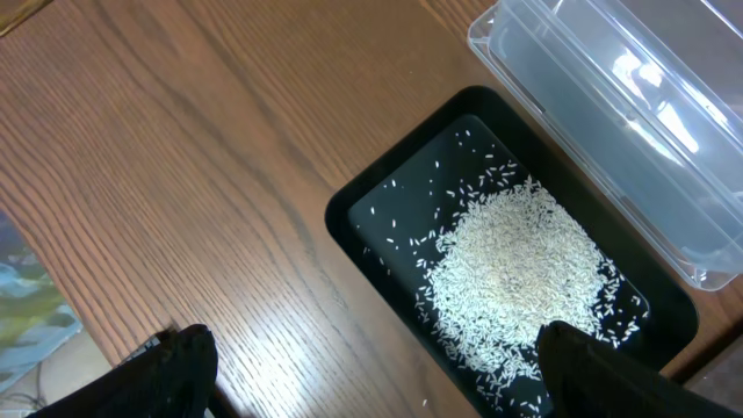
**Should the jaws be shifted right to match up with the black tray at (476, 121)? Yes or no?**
Yes

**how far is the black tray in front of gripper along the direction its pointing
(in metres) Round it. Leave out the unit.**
0.29

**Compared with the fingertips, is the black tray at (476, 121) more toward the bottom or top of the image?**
Top

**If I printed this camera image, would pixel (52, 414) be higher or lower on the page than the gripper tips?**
Lower

